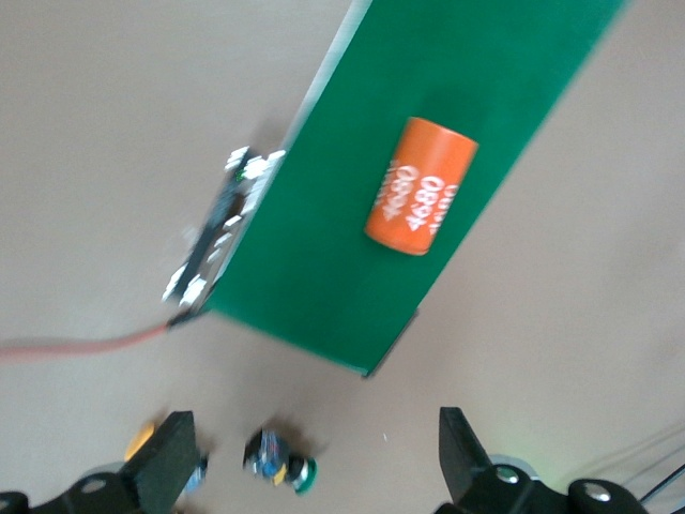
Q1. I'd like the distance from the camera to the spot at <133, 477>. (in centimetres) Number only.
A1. 11.2

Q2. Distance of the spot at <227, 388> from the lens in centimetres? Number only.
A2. 42.4

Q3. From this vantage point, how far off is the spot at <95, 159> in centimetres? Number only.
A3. 32.7

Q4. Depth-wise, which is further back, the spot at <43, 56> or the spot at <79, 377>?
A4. spot at <79, 377>

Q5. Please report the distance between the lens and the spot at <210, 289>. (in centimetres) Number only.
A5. 31.0

